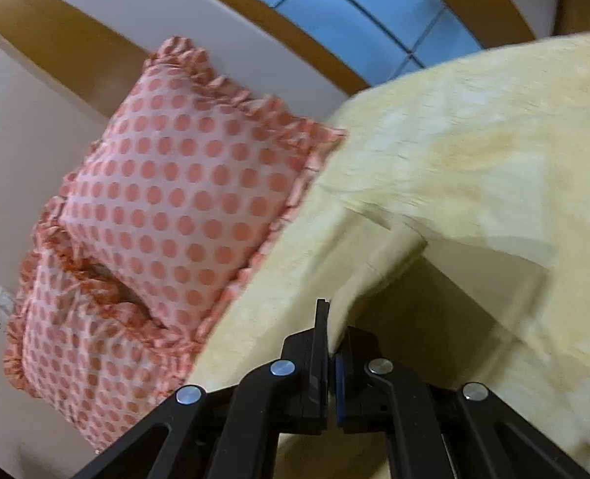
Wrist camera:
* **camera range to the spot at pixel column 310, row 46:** 62.8 cm
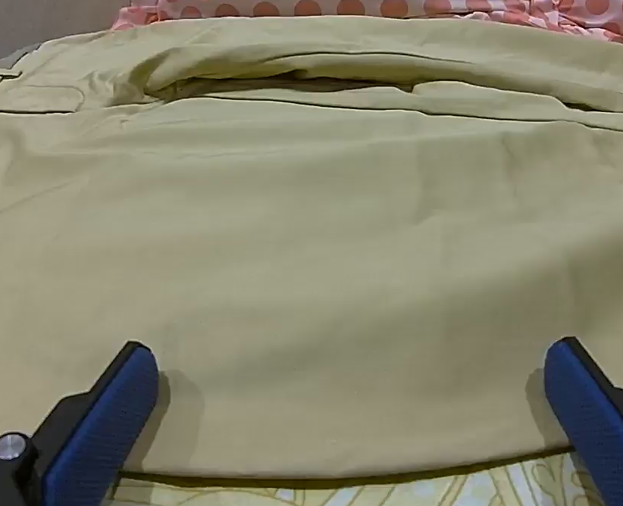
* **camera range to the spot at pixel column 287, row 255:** 15.9 cm
